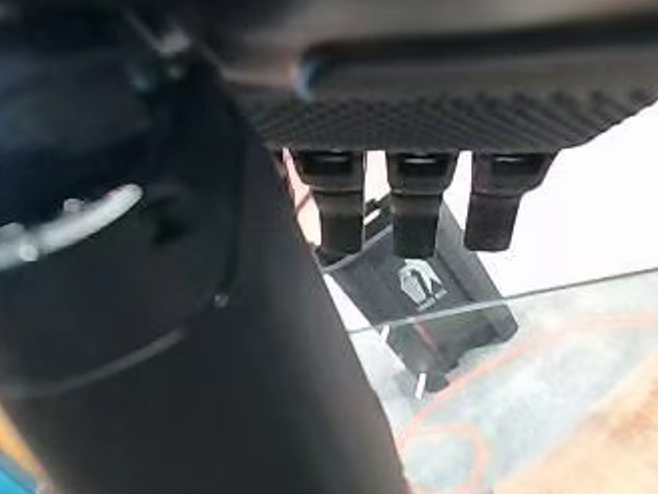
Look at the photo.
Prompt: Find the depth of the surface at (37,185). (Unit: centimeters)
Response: 6.6 cm

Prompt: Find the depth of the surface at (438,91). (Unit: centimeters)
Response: 6.7 cm

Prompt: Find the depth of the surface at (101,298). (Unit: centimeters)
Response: 6.8 cm

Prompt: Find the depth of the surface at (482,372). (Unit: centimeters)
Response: 39.3 cm

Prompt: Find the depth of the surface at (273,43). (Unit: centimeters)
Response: 6.2 cm

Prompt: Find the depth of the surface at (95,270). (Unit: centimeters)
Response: 6.7 cm

